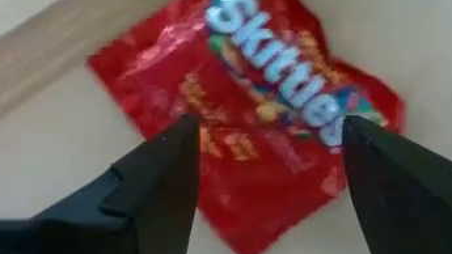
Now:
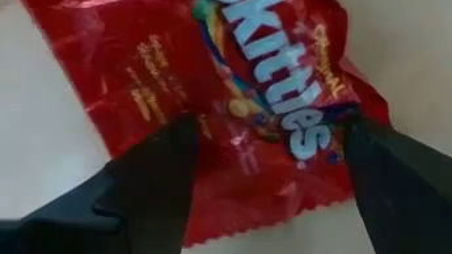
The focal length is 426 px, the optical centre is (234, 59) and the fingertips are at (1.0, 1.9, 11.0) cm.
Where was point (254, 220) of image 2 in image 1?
[301, 215]
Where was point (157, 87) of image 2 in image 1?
[201, 115]
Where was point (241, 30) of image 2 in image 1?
[247, 48]
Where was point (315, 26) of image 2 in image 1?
[299, 32]
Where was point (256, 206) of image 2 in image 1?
[299, 202]
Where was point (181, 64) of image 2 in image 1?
[213, 89]
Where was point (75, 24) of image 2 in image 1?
[134, 86]
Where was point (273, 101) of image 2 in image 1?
[289, 96]
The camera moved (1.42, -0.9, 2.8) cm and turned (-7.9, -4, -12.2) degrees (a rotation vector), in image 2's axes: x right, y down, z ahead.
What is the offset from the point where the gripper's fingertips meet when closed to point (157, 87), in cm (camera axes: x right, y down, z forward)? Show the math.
Same point in image 1: (201, 115)
Lens distortion: small
With the camera's turn undone = (201, 115) rotated by (7.9, 4, 12.2) degrees = (226, 51)
Parallax in x = 226 - 157 = 69 px
Pixels from centre = 226 - 234 = -8 px
Depth = (focal length * move right - pixels from centre * move ahead) / parallax = (426 * 1.42 - (-8) * 2.8) / 69 = (604.92 - (-22.4)) / 69 = 627.32 / 69 = 9.1 cm
Right of the camera = (x - centre x) * depth / focal length = (157 - 234) * 9.1 / 426 = -1.6 cm
Down from the camera = (y - centre y) * depth / focal length = (87 - 59) * 9.1 / 426 = 0.6 cm
From the fingertips = (right, down, depth) - fingertips = (-1.6, 0.6, 9.1) - (1.0, 1.9, 11.0) = (-2.6, -1.3, -1.9) cm
Would the fingertips close on that exact spot? no
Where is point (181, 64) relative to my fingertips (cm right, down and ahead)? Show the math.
Same point in image 1: (213, 89)
Lens distortion: small
With the camera's turn undone = (213, 89) rotated by (7.9, 4, 12.2) degrees = (243, 29)
Parallax in x = 243 - 181 = 62 px
Pixels from centre = 243 - 234 = 9 px
Depth = (focal length * move right - pixels from centre * move ahead) / parallax = (426 * 1.42 - 9 * 2.8) / 62 = (604.92 - 25.2) / 62 = 579.72 / 62 = 9.4 cm
Right of the camera = (x - centre x) * depth / focal length = (181 - 234) * 9.4 / 426 = -1.2 cm
Down from the camera = (y - centre y) * depth / focal length = (64 - 59) * 9.4 / 426 = 0.1 cm
From the fingertips = (right, down, depth) - fingertips = (-1.2, 0.1, 9.4) - (1.0, 1.9, 11.0) = (-2.2, -1.8, -1.6) cm
Would the fingertips close on that exact spot? no
